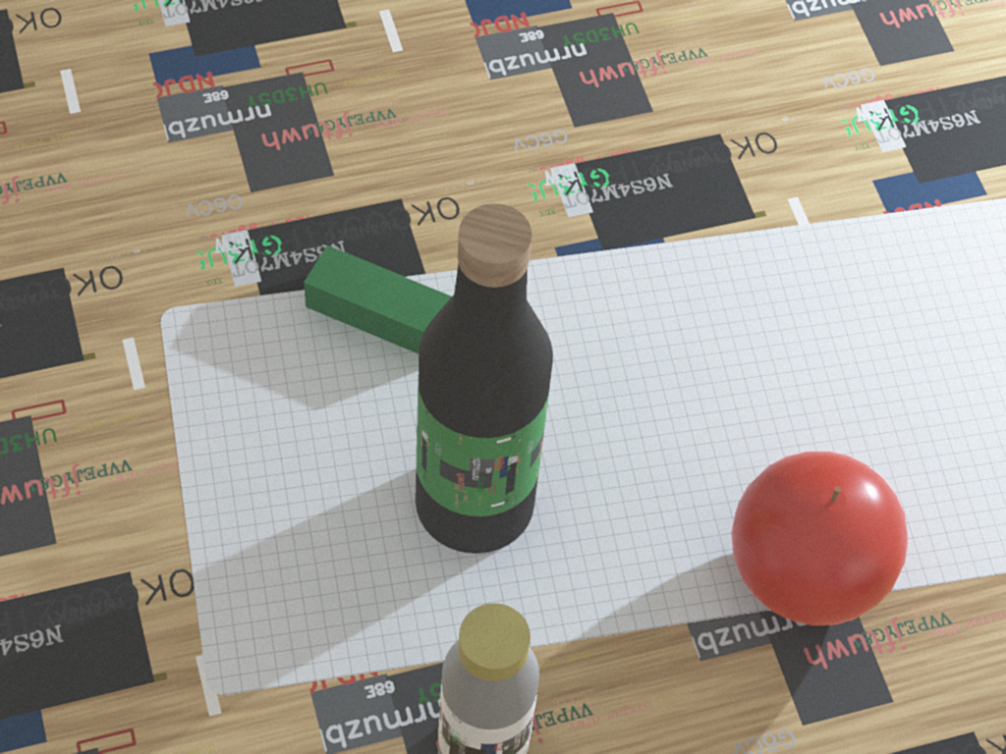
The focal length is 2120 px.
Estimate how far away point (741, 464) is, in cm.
108.0
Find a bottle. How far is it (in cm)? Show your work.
Pixel: (482, 392)
Opposite edges: (419, 376), (550, 380)
Apparent size = sqrt((550 - 419)^2 + (380 - 376)^2) = 131 px
Physical size ≈ 5.8 cm
Distance from the camera = focal length * physical size / apparent size = 2120 * 5.8 / 131 = 93.9 cm
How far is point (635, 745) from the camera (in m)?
0.998
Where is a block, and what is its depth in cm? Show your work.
Pixel: (371, 298)
Opposite edges: (361, 329), (385, 269)
Apparent size = sqrt((385 - 361)^2 + (329 - 269)^2) = 65 px
Physical size ≈ 3.4 cm
Distance from the camera = focal length * physical size / apparent size = 2120 * 3.4 / 65 = 110.9 cm
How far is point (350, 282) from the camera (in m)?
1.098
